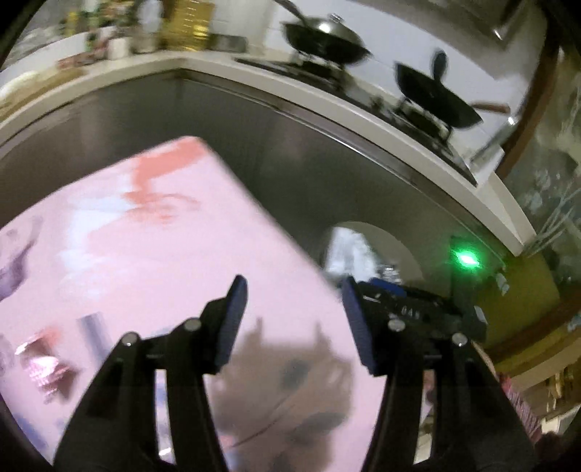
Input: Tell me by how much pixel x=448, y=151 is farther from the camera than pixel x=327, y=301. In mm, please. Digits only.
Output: 261
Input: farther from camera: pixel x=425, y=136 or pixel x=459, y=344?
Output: pixel x=425, y=136
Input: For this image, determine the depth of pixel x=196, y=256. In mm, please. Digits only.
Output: 231
